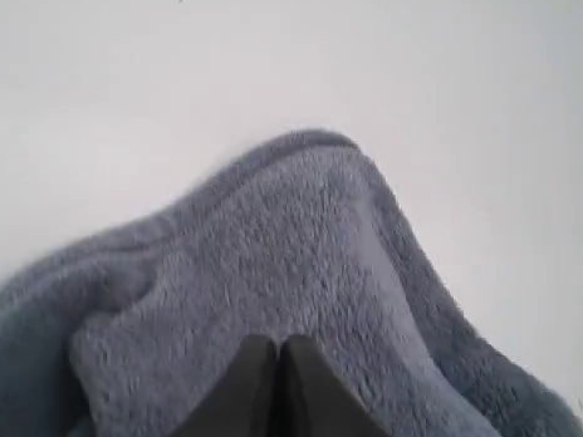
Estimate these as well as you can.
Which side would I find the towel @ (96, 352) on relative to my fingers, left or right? Left
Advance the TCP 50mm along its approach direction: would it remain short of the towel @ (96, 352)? Yes
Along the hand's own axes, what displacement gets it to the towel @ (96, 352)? Left 60mm, down 38mm, forward 88mm
